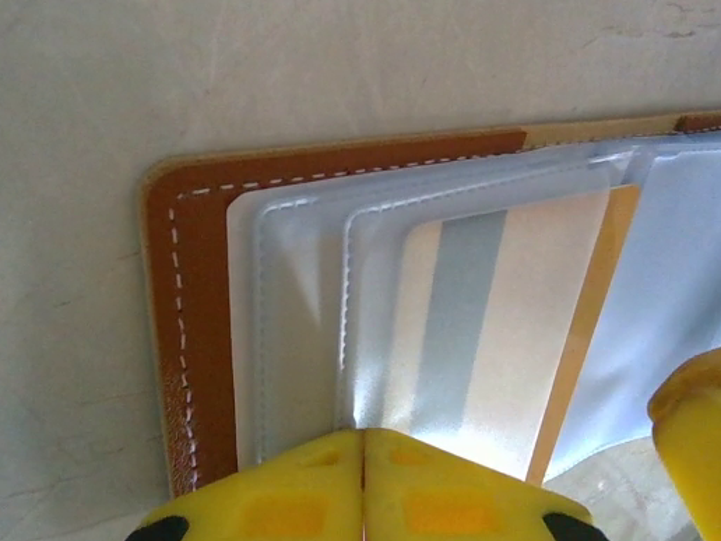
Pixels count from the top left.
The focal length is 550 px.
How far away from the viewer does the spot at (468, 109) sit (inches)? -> 3.2 in or so.
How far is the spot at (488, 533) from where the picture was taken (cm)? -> Maybe 6.3 cm.
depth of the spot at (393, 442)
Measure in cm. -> Maybe 8.4 cm.
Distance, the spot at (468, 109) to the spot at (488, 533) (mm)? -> Best guess: 56 mm.
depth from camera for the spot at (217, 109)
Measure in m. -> It's roughly 0.060 m from the lens.
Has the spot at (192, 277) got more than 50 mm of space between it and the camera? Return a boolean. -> True
